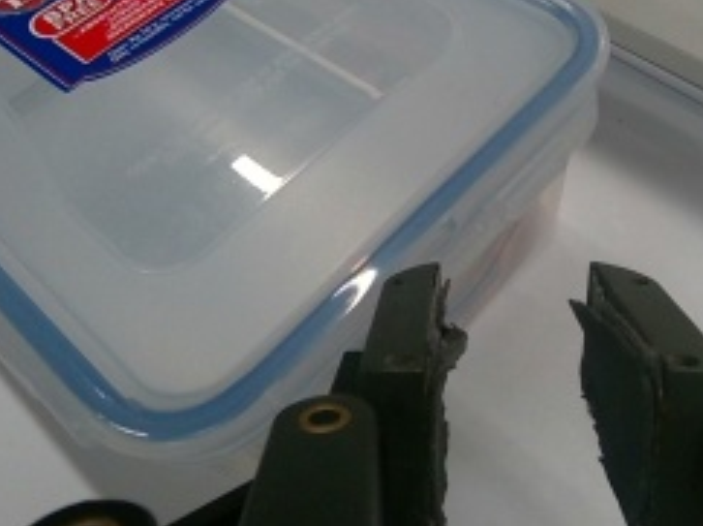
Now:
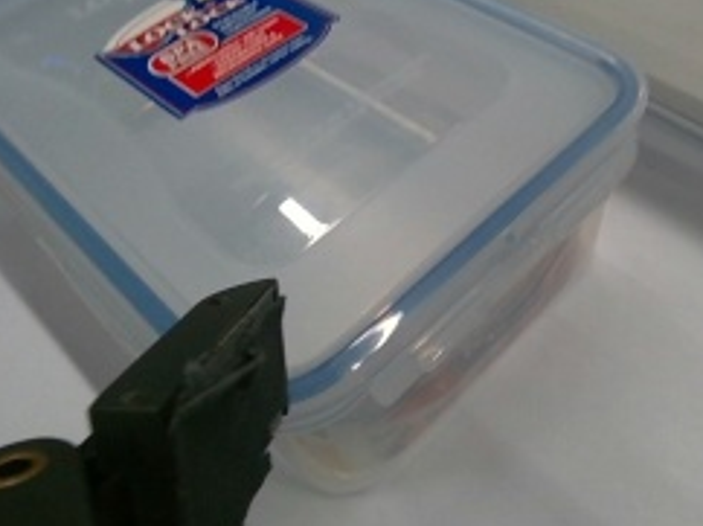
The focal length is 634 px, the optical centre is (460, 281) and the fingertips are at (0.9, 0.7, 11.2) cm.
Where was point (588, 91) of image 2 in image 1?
[544, 43]
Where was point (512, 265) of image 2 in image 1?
[453, 257]
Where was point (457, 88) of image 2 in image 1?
[395, 43]
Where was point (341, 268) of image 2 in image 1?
[265, 260]
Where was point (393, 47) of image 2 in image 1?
out of view
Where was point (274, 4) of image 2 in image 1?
out of view
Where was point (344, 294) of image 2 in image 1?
[264, 295]
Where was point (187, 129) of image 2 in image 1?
[76, 102]
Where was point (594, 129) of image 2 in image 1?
[549, 89]
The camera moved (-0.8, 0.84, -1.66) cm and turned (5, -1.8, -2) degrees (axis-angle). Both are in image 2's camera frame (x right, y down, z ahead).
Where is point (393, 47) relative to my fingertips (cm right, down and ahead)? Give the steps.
In image 1: out of view, so can't triangulate
Depth ≈ 16.8 cm
Right of the camera = (x − centre x) × depth ÷ focal length = (393 − 460) × 16.8 ÷ 634 = -1.8 cm
Down from the camera = (y − centre y) × depth ÷ focal length = (47 − 281) × 16.8 ÷ 634 = -6.2 cm
From the fingertips = (right, down, depth) − fingertips = (-1.8, -6.2, 16.8) − (0.9, 0.7, 11.2) = (-2.7, -6.9, 5.6) cm
Would closing now pinch that exact spot? no
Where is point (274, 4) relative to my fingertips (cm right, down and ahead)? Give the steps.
In image 1: out of view, so can't triangulate
Depth ≈ 18.0 cm
Right of the camera = (x − centre x) × depth ÷ focal length = (274 − 460) × 18.0 ÷ 634 = -5.3 cm
Down from the camera = (y − centre y) × depth ÷ focal length = (4 − 281) × 18.0 ÷ 634 = -7.9 cm
From the fingertips = (right, down, depth) − fingertips = (-5.3, -7.9, 18.0) − (0.9, 0.7, 11.2) = (-6.2, -8.6, 6.8) cm
Would closing now pinch that exact spot? no
